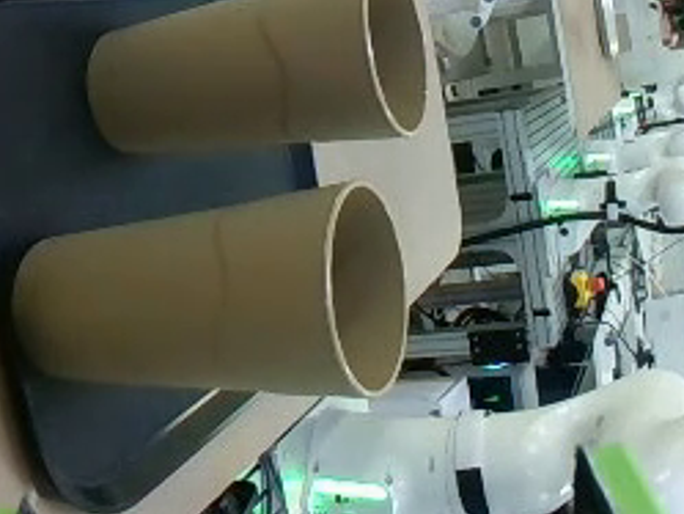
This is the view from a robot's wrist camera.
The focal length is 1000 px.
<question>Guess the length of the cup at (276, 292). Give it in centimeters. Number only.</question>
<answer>16.9</answer>
